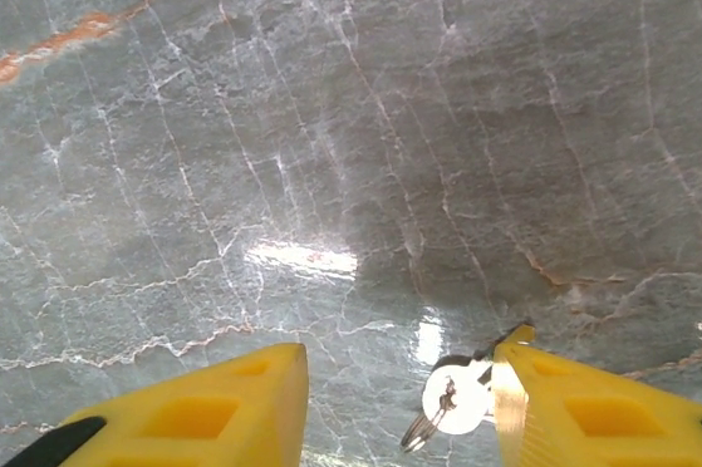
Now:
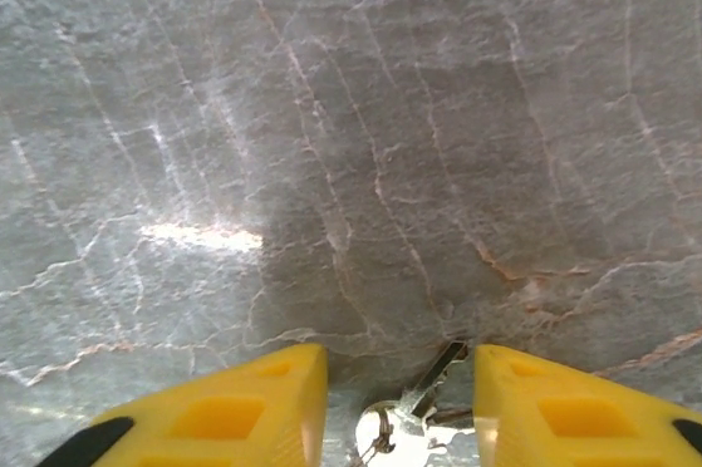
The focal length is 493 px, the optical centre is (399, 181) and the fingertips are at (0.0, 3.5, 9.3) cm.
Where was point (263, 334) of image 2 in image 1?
[353, 324]
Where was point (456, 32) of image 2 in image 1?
[506, 82]
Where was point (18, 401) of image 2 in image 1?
[170, 368]
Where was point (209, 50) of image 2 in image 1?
[319, 100]
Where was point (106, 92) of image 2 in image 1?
[245, 132]
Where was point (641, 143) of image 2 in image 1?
[665, 169]
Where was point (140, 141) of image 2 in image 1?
[267, 168]
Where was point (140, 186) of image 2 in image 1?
[265, 202]
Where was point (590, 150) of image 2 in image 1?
[621, 175]
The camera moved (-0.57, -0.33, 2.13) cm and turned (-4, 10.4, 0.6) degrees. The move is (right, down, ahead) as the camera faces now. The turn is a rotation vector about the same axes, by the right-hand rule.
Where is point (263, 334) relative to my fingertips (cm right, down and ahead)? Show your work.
In image 1: (353, 324)
Lens distortion: small
Corrected for the turn = (353, 324) rotated by (4, -10.4, -0.6) degrees = (263, 292)
Parallax in y = 292 - 334 = -42 px
Pixels from centre = 292 - 181 = 111 px
Depth = (focal length * move down - pixels from centre * move ahead) / parallax = (493 * (-0.33) - 111 * 2.13) / (-42) = (-162.69 - 236.43) / (-42) = -399.12 / (-42) = 9.5 cm
Right of the camera = (x - centre x) * depth / focal length = (263 - 399) * 9.5 / 493 = -2.6 cm
Down from the camera = (y - centre y) * depth / focal length = (334 - 181) * 9.5 / 493 = 2.9 cm
From the fingertips = (right, down, depth) - fingertips = (-2.6, 2.9, 9.5) - (0.0, 3.5, 9.3) = (-2.6, -0.6, 0.2) cm
Between the fingers? maybe
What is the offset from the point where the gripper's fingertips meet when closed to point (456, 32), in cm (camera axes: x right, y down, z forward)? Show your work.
In image 1: (506, 82)
Lens distortion: small
Corrected for the turn = (506, 82) rotated by (4, -10.4, -0.6) degrees = (415, 48)
Parallax in x = 415 - 456 = -41 px
Pixels from centre = 415 - 399 = 16 px
Depth = (focal length * move right - pixels from centre * move ahead) / parallax = (493 * (-0.57) - 16 * 2.13) / (-41) = (-281.01 - 34.08) / (-41) = -315.09 / (-41) = 7.7 cm
Right of the camera = (x - centre x) * depth / focal length = (456 - 399) * 7.7 / 493 = 0.9 cm
Down from the camera = (y - centre y) * depth / focal length = (32 - 181) * 7.7 / 493 = -2.3 cm
From the fingertips = (right, down, depth) - fingertips = (0.9, -2.3, 7.7) - (0.0, 3.5, 9.3) = (0.9, -5.8, -1.6) cm
Between the fingers? no
